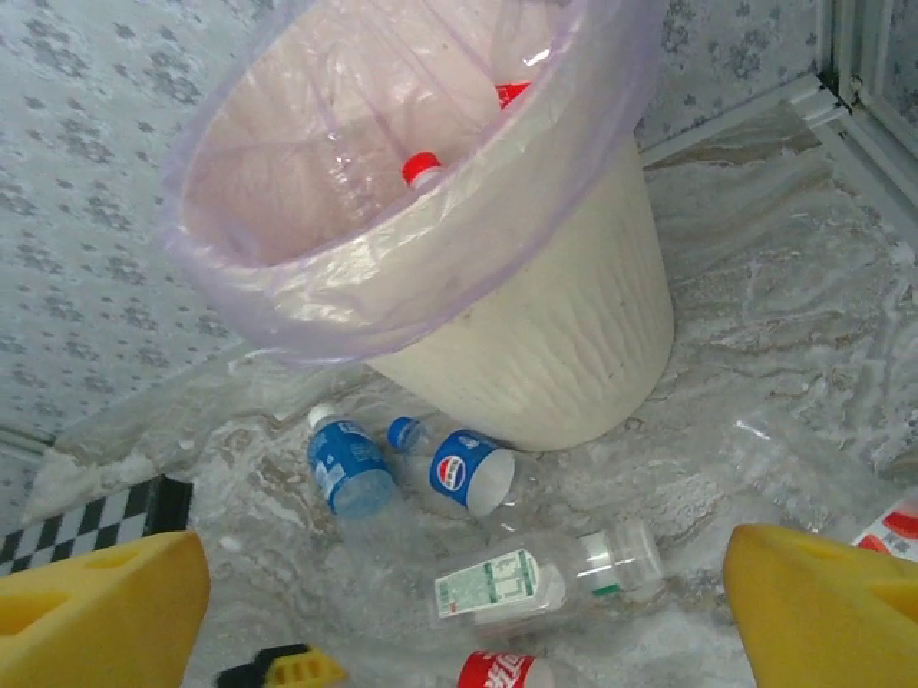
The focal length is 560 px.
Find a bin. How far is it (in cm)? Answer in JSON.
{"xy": [502, 287], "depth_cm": 26.7}
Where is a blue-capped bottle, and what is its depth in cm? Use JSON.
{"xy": [485, 476], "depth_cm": 43.0}
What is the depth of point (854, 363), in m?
0.39
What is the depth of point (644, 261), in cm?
34.0
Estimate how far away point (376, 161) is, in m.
0.43
